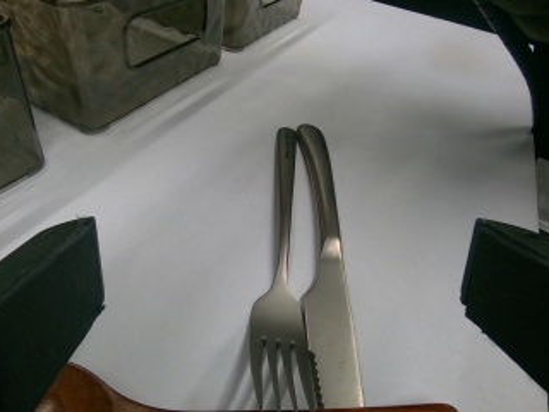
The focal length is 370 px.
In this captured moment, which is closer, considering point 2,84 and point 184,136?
point 2,84

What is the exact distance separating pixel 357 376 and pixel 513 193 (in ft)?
0.617

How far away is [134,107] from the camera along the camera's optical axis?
0.807 ft

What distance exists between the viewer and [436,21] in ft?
1.694

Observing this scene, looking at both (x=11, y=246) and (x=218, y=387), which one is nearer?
(x=218, y=387)

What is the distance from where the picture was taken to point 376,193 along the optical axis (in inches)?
9.30

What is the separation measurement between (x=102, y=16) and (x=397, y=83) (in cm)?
26.4

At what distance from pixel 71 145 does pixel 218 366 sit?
0.160 m

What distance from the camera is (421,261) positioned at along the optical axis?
20.2cm

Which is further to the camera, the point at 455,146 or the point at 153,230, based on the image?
the point at 455,146

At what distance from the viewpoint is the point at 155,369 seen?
13.7cm

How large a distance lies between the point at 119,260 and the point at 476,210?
0.212 m

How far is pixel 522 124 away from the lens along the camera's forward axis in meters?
0.339

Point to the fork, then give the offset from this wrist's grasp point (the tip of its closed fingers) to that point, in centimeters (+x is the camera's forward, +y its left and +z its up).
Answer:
(278, 284), offset (6.0, 0.0, -2.9)

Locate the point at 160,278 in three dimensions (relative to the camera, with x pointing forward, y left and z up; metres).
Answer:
(0.165, 0.052, -0.033)

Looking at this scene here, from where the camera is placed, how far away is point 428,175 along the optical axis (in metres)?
0.259

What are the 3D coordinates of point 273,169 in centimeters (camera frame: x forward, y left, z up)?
(23.5, 0.1, 2.3)

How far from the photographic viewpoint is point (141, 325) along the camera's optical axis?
5.82 inches
